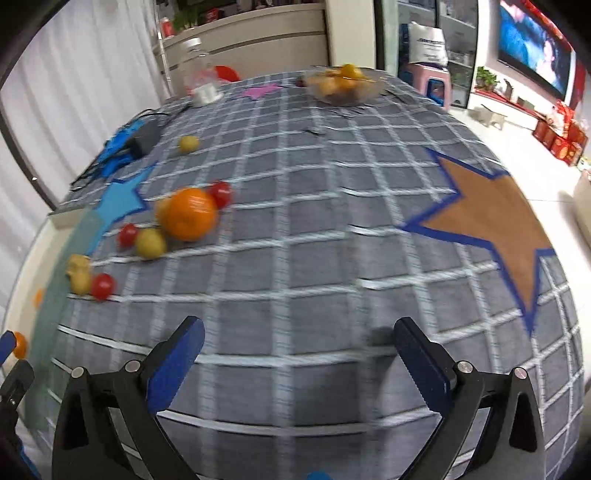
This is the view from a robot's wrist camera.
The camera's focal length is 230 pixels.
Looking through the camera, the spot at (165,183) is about 21.9 centimetres away.
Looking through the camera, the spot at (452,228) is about 14.1 centimetres away.
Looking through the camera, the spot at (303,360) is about 10.8 centimetres away.
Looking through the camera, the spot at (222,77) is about 94.3 centimetres away.
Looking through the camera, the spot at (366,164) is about 19.0 centimetres away.
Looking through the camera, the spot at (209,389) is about 10.2 centimetres away.
